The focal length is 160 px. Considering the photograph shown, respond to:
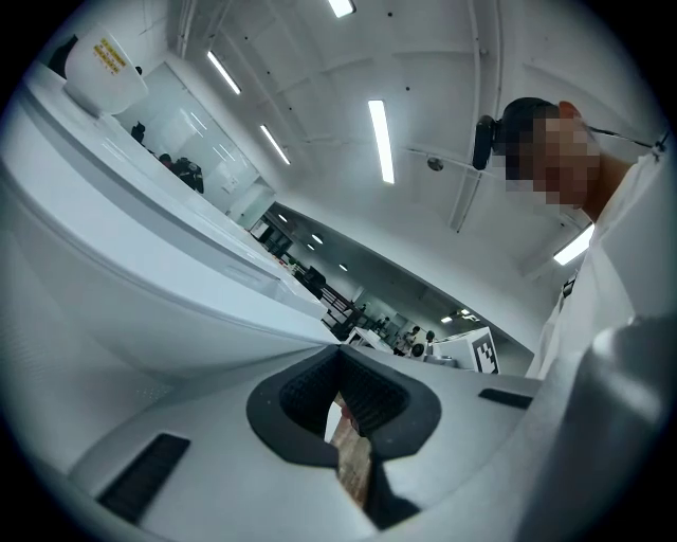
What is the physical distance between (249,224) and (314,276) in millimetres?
4149

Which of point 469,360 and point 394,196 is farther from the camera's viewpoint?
point 394,196

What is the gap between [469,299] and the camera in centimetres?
238.7

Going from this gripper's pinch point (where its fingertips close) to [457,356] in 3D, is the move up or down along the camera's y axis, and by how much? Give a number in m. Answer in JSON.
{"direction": "down", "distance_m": 0.043}

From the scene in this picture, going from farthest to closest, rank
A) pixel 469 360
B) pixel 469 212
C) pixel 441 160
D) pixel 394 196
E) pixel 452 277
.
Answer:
pixel 394 196, pixel 452 277, pixel 469 212, pixel 441 160, pixel 469 360

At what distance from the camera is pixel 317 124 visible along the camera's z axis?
298.3cm

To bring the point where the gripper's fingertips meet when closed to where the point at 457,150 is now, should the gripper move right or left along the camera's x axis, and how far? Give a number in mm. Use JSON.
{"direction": "right", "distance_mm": 1724}

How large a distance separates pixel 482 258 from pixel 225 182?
6516 millimetres

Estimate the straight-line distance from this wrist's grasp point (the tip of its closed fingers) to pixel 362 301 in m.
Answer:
5.000

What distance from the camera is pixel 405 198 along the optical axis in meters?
3.193

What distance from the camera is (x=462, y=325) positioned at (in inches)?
159.64

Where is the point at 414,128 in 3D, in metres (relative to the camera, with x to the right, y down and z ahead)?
(1.182, -2.141, 1.856)

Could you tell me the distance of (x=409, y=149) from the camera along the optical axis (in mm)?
2227

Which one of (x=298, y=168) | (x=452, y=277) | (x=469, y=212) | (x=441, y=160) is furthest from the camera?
(x=298, y=168)

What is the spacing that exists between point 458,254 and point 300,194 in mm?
4474

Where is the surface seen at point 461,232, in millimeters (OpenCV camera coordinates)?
(2483, -702, 2684)

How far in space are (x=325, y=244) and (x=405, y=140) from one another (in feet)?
12.149

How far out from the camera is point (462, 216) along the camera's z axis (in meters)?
2.284

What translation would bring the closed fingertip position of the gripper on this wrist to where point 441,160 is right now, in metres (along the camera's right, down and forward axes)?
(1.189, -1.286, 1.330)

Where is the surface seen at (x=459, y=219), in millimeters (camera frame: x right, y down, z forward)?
(2217, -868, 2423)

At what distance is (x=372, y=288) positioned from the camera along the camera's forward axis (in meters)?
4.646

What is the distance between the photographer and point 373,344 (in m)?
2.573

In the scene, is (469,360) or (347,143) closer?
(469,360)

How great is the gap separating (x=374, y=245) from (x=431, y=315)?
113.15 inches

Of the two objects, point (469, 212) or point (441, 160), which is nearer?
point (441, 160)

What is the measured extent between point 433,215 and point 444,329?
3.456 metres

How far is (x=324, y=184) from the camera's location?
435.0 centimetres
